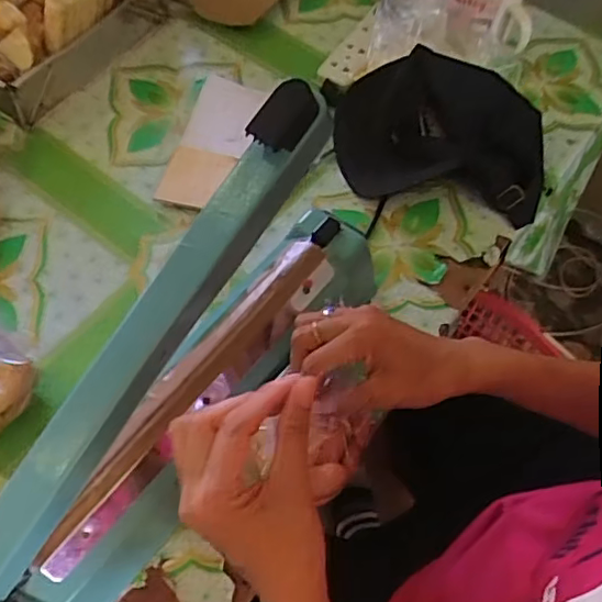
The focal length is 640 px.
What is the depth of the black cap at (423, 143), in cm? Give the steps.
Opposite edges: (332, 136), (543, 136)
Physical span ≈ 20.9 cm
Span in the image = 543 − 332 = 211 px
Distance from the camera = focal length × physical span / span in the image = 640 × 20.9 / 211 = 63.4 cm
